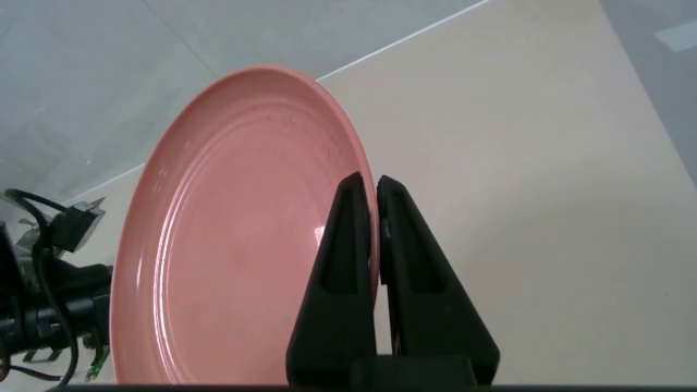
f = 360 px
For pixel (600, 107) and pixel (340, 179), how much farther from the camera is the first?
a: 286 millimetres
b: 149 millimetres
b
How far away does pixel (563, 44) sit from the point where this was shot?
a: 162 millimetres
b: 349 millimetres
b
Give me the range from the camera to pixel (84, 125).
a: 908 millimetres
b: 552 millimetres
a
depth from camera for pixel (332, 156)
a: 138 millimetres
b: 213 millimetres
a
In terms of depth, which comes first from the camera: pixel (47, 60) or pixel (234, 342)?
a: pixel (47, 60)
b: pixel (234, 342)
b
